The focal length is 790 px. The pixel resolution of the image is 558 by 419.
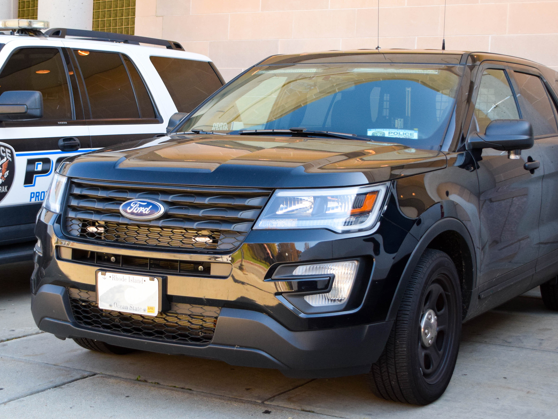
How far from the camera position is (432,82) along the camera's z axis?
168 inches

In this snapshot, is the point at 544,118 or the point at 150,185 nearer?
the point at 150,185

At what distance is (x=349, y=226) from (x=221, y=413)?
42.4 inches

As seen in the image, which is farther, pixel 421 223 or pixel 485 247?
pixel 485 247

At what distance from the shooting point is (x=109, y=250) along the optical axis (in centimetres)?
348

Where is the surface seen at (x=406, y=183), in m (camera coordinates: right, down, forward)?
(0.57, -0.12, 3.49)

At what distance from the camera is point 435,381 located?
3.75 m

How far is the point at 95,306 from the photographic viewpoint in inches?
140

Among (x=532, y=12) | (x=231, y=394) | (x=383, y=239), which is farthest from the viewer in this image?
(x=532, y=12)

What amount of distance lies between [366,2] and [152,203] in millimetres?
7130

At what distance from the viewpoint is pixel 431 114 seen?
4.14 meters

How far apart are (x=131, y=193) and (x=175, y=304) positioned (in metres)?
0.55

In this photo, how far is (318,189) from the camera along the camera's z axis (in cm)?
325

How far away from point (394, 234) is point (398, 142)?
83 centimetres

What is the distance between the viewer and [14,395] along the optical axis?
3.80m

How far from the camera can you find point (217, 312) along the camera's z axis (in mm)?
3271

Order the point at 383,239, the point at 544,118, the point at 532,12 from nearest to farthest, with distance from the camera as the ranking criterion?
the point at 383,239, the point at 544,118, the point at 532,12

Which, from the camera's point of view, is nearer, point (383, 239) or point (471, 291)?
point (383, 239)

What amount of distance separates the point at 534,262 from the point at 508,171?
722 mm

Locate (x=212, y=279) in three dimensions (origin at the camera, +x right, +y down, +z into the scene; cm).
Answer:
(-27, 29, 324)

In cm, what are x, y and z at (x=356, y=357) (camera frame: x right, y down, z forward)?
(33, 62, 329)

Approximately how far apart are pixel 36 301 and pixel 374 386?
1615 mm

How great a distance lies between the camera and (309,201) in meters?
3.25
